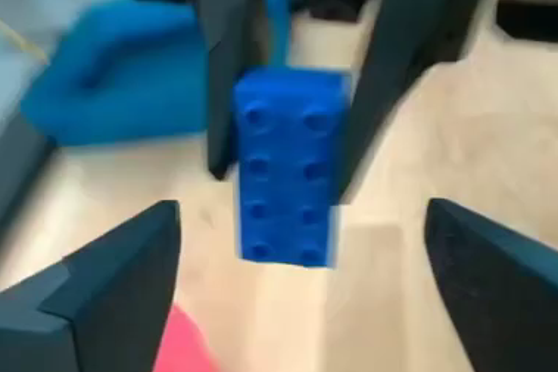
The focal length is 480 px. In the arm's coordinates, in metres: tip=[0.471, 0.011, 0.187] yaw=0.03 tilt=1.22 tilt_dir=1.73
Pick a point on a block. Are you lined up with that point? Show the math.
Block: pixel (290, 171)
Spot straight below the gripper: below the image
Error right in the image ≈ -0.005 m
Error up in the image ≈ 0.034 m
Image right, in the arm's axes = (cos(yaw), sin(yaw)) = (cos(0.03), sin(0.03)) = (1.000, 0.030)
Image up, in the arm's axes = (-sin(yaw), cos(yaw)) = (-0.030, 1.000)
Move = error right * image right + error up * image up = -0.005 * (1.000, 0.030) + 0.034 * (-0.030, 1.000) = (-0.006, 0.034) m
New position = tip + move = (0.471, 0.011) + (-0.006, 0.034) = (0.465, 0.045) m
Distance to move = sqrt((-0.006)^2 + 0.034^2) = 0.035 m
Lined up (within 0.02 m)? 0.035 >= 0.02, so no
